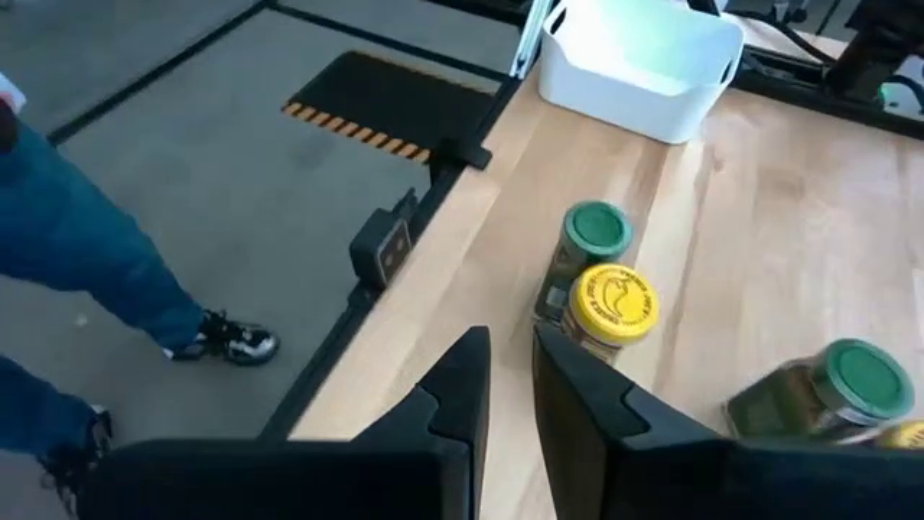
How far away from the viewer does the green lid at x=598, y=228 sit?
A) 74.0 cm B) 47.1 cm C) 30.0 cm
C
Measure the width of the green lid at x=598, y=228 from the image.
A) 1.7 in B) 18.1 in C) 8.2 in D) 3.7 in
A
